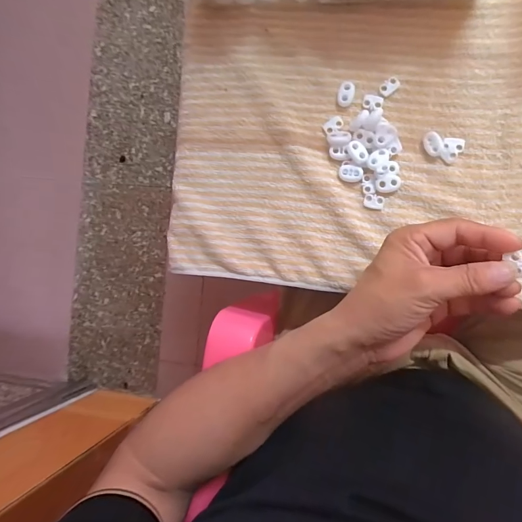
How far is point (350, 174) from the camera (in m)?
0.336
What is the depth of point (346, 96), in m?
0.340
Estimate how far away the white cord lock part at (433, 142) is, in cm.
33.1
